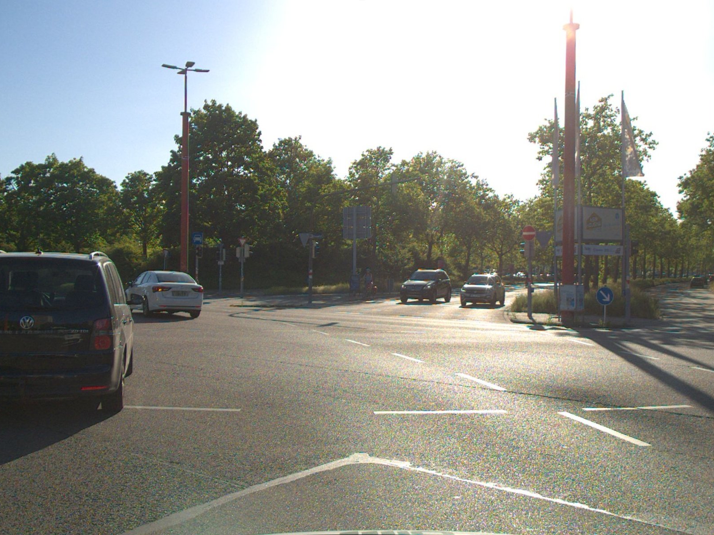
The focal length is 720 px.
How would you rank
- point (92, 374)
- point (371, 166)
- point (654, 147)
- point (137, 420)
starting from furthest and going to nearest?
1. point (371, 166)
2. point (654, 147)
3. point (137, 420)
4. point (92, 374)

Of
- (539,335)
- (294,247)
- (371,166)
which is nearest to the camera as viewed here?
(539,335)

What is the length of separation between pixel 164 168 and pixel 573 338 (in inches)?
1881

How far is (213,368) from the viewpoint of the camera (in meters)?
10.5

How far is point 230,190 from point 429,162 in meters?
24.5

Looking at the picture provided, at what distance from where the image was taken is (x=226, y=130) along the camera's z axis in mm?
56531

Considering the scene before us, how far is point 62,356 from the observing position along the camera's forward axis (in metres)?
6.36

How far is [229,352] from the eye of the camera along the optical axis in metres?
12.3

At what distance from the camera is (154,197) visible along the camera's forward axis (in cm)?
6002

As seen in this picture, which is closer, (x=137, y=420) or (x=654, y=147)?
(x=137, y=420)

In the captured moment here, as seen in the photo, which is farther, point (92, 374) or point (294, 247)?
point (294, 247)

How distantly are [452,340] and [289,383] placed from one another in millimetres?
6992

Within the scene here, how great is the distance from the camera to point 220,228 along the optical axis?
57.4 meters

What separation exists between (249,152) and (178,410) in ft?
166

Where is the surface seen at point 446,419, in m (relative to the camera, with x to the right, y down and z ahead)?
(0.88, 1.43, 7.09)

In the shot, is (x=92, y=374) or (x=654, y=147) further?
(x=654, y=147)

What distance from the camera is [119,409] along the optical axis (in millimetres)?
6946

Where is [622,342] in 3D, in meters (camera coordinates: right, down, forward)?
(5.83, 1.57, 15.80)

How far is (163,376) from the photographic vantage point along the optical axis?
9788mm

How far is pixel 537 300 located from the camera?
1273 inches

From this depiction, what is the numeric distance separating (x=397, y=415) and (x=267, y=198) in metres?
48.9

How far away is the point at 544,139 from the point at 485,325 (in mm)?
20767

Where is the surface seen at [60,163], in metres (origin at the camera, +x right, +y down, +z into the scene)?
(-28.34, -9.43, 68.87)
